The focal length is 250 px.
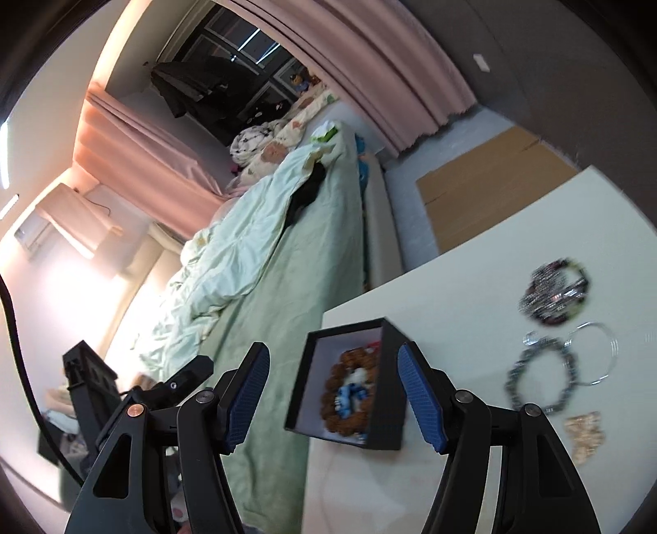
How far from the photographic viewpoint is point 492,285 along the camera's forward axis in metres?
0.215

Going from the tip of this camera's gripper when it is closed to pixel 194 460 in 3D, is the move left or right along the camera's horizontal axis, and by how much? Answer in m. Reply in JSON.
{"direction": "left", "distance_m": 0.038}

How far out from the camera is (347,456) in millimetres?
220

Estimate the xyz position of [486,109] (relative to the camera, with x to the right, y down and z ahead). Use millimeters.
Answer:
(963, -1081, 1079)

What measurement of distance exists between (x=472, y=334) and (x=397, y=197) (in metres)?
1.197

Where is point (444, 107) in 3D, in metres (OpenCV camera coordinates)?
(0.677, -1.064, 1.145)

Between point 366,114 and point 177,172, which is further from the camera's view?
point 177,172

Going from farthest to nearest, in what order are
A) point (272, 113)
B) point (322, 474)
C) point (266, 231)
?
1. point (272, 113)
2. point (266, 231)
3. point (322, 474)

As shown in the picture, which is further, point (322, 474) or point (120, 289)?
point (120, 289)

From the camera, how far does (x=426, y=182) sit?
115.1 centimetres

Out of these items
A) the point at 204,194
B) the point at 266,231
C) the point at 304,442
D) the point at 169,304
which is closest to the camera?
the point at 304,442

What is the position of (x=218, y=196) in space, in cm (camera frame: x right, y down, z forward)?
(-88.2, -67.1, 174.4)

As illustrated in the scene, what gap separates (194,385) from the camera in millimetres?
157

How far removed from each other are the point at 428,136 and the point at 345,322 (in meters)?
1.597

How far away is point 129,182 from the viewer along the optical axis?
1.624 m

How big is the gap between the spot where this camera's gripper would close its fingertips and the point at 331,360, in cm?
17.4

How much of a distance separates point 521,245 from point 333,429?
272 mm

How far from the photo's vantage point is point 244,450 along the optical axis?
0.332m

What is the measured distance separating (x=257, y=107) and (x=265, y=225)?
2145 millimetres

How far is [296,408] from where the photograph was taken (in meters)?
0.242

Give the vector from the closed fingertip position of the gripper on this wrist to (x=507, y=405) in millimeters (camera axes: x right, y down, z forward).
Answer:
(138, 60, 19)

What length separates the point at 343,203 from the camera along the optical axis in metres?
0.672

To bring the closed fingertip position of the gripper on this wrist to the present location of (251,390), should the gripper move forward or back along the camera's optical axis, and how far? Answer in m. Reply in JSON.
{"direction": "back", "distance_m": 0.040}

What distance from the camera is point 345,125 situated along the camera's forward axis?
1290mm

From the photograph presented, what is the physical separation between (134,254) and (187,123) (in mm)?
1332

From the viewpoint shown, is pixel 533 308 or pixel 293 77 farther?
pixel 293 77

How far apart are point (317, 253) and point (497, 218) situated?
670 mm
